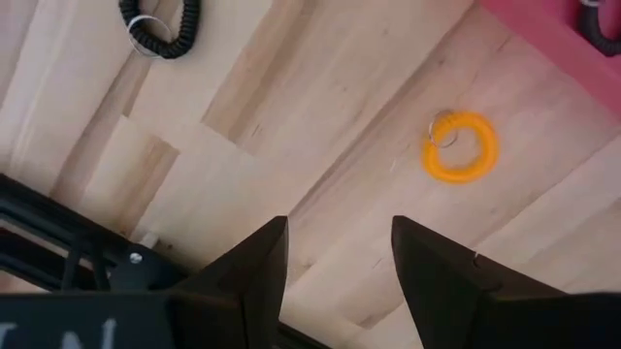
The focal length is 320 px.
To bring the black spring keychain at <585, 18> to the orange spring keychain at <456, 120>, is the motion to the right or to the left in the image?
A: left
B: right
A
Pick one: which is farther from the gripper's fingertips, the black coiled keychain at <171, 49> or the pink tray at <541, 19>?
A: the pink tray
B: the black coiled keychain
A
